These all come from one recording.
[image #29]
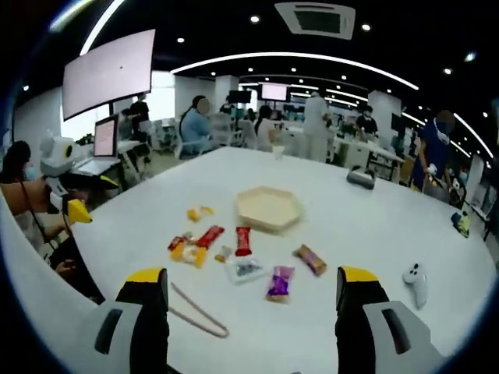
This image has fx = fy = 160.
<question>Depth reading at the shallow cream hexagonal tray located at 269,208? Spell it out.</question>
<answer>five hundred fifteen millimetres</answer>
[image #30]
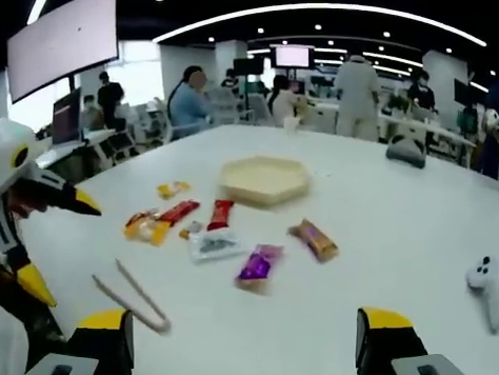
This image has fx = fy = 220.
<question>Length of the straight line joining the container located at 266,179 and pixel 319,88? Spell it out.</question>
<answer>five thousand one hundred fifty-six millimetres</answer>
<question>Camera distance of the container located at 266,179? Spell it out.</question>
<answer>five hundred thirty-one millimetres</answer>
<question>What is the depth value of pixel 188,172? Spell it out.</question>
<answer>six hundred fifteen millimetres</answer>
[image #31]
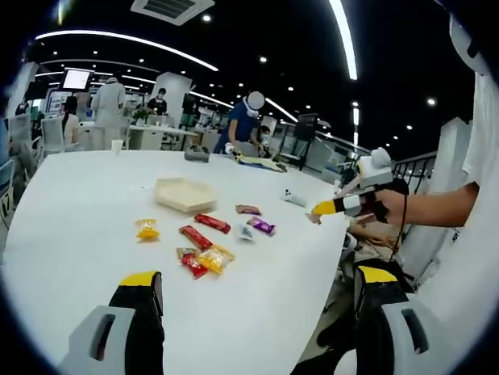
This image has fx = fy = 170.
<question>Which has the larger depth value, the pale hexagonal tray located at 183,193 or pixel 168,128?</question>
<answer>pixel 168,128</answer>
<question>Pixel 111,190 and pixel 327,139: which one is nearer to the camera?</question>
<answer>pixel 111,190</answer>
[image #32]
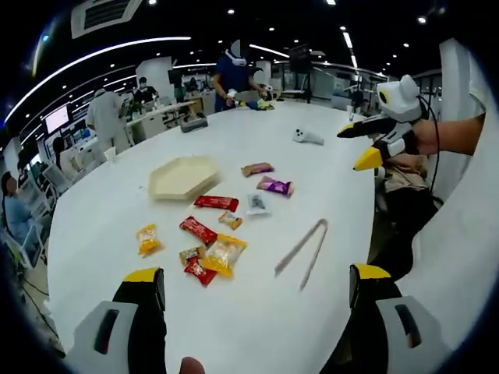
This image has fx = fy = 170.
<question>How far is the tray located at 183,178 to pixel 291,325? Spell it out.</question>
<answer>four hundred thirty-eight millimetres</answer>
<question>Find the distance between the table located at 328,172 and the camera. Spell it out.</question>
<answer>four hundred fifty-two millimetres</answer>
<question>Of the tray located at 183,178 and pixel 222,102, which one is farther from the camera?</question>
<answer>pixel 222,102</answer>
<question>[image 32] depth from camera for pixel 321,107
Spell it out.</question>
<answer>one thousand four hundred eighty-four millimetres</answer>
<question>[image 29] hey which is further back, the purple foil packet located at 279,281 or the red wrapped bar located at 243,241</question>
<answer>the red wrapped bar</answer>
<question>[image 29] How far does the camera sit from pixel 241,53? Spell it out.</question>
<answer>three thousand seventy-three millimetres</answer>
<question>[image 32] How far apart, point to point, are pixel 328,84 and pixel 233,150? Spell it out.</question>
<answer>five thousand eight hundred fifteen millimetres</answer>
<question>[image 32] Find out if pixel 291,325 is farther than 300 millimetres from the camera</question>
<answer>no</answer>
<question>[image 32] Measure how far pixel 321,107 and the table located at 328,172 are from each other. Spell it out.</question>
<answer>one thousand four hundred seventeen millimetres</answer>
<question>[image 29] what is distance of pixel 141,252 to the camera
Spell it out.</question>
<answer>three hundred nineteen millimetres</answer>
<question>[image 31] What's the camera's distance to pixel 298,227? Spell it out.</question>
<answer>five hundred fifty-three millimetres</answer>
